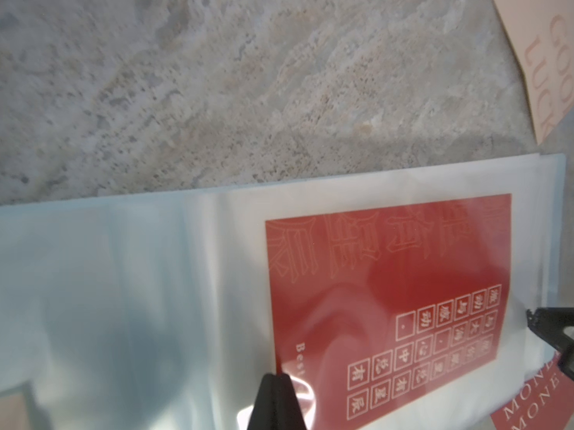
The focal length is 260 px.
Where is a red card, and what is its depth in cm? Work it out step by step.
Location: (389, 282)
Edges: (385, 207), (407, 403)
Span in the image = √((407 − 385)² + (403 − 207)²) = 197 px
Physical span ≈ 9.7 cm
Depth = focal length × physical span / span in the image = 260 × 9.7 / 197 = 12.8 cm
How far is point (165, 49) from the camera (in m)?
0.092
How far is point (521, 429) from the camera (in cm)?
20.4
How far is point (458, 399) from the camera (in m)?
0.157
